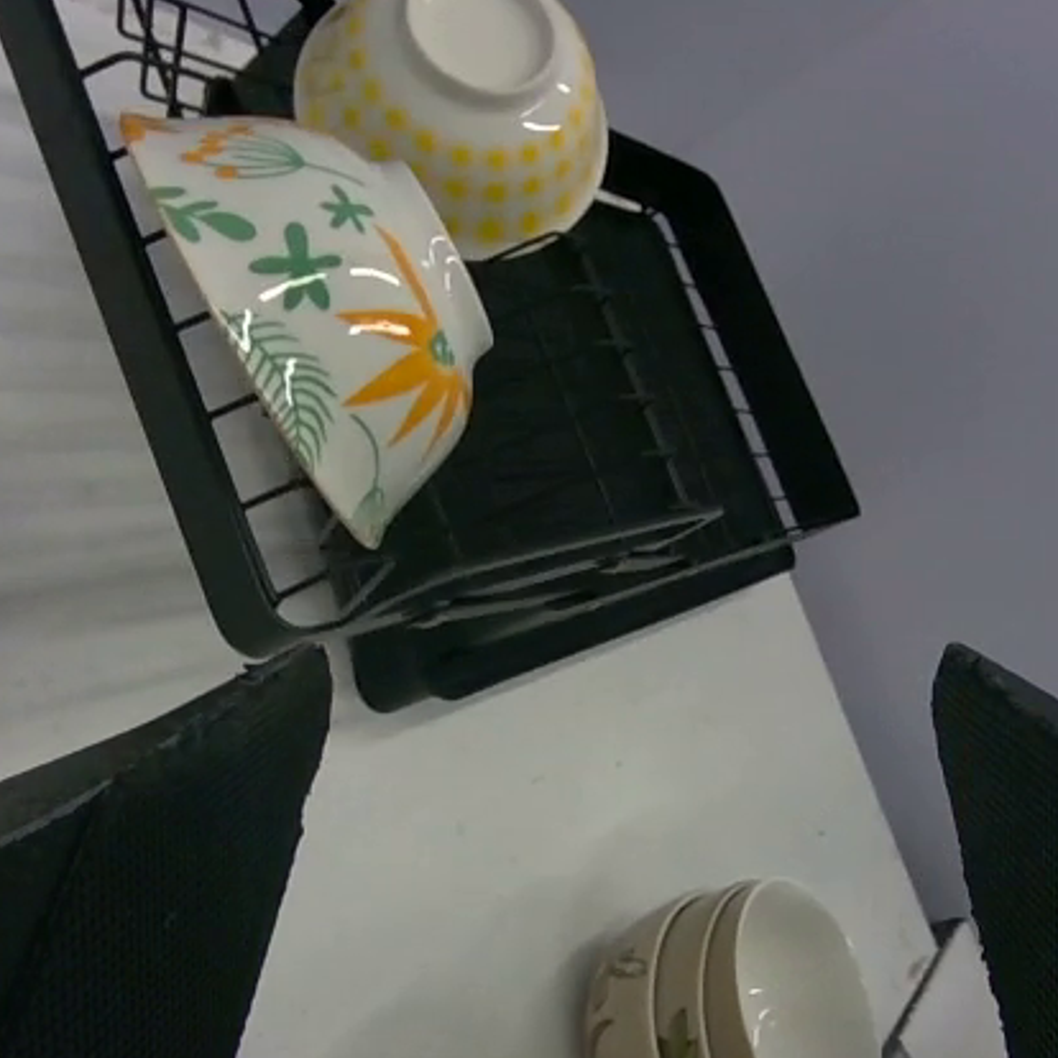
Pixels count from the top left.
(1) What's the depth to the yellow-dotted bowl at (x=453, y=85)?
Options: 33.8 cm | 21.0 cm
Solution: 33.8 cm
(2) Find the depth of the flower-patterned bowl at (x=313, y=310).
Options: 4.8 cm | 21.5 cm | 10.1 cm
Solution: 21.5 cm
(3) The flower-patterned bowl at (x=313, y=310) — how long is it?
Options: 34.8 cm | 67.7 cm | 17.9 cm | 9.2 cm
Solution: 9.2 cm
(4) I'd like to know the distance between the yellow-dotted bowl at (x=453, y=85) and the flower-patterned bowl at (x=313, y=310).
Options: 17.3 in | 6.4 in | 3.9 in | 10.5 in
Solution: 6.4 in
